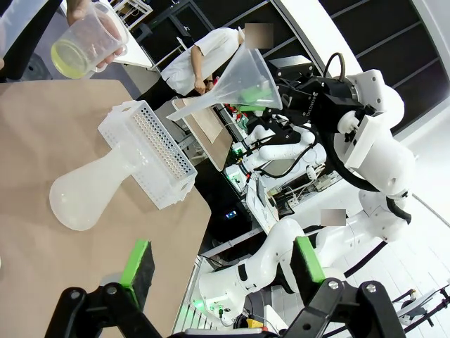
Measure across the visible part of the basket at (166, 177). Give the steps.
Actual size ~ 28.9 cm
Opposite edges: (115, 106), (183, 199)
Size in pixels = sqrt((183 - 115)**2 + (199 - 106)**2) = 115 px
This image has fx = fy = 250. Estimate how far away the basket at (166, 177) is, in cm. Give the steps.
Depth = focal length * actual size / size in pixels = 250 * 28.9 / 115 = 62.8 cm
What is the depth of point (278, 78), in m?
0.301
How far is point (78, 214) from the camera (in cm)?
36.4
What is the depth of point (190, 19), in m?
4.329
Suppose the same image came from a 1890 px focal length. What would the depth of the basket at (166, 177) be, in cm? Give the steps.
Depth = focal length * actual size / size in pixels = 1890 * 28.9 / 115 = 475.0 cm
